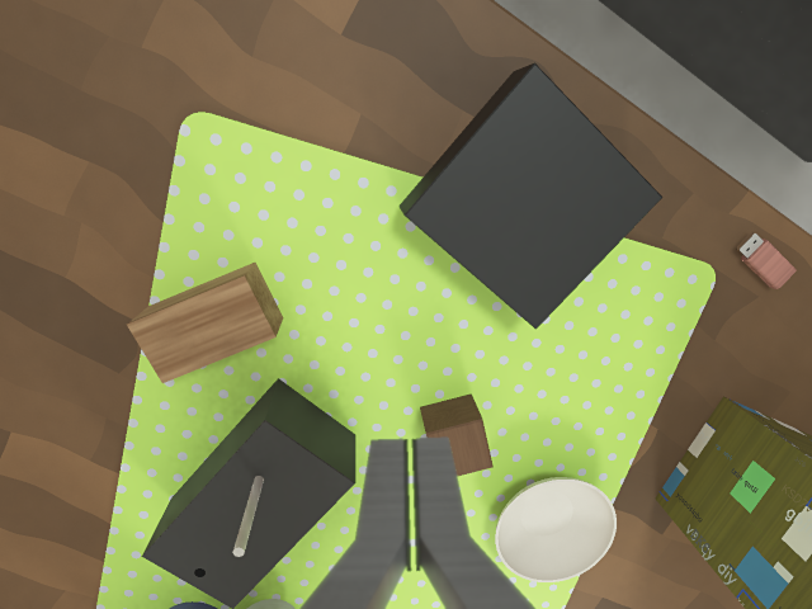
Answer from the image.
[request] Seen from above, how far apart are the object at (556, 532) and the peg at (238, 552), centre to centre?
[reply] 206mm
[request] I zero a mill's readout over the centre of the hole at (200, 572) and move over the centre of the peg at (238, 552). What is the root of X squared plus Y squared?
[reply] 74mm
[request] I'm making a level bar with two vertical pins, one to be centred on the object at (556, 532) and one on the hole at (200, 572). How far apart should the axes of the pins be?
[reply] 231mm
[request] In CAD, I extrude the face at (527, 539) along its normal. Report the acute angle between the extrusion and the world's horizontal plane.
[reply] 61°
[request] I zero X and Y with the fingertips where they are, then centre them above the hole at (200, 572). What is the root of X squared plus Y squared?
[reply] 213mm
